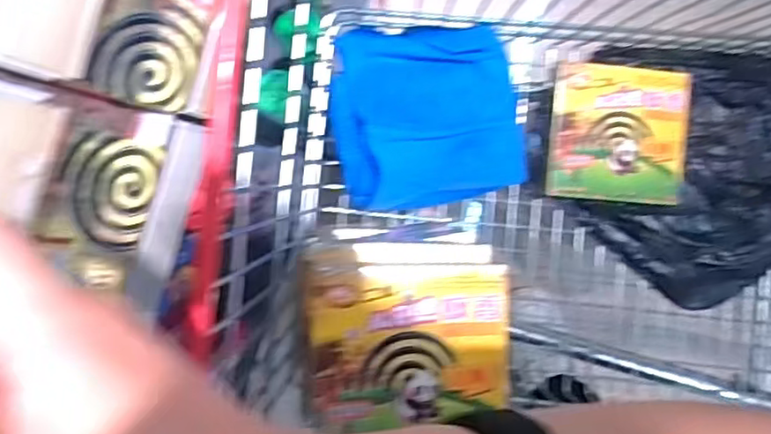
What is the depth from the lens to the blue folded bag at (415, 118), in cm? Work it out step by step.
Edge pixels: (331, 130), (523, 130)
Physical size parallel to the image plane ≈ 19.2 cm
Apparent size = 523 − 331 = 192 px
Focal length ≈ 650 px
Depth = focal length × physical size / apparent size = 650 × 19.2 / 192 = 65.0 cm
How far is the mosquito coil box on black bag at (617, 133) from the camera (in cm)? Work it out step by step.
Edge pixels: (548, 136), (688, 135)
Physical size parallel to the image plane ≈ 14.6 cm
Apparent size = √((688 − 548)² + (136 − 135)²) = 140 px
Depth = focal length × physical size / apparent size = 650 × 14.6 / 140 = 67.8 cm
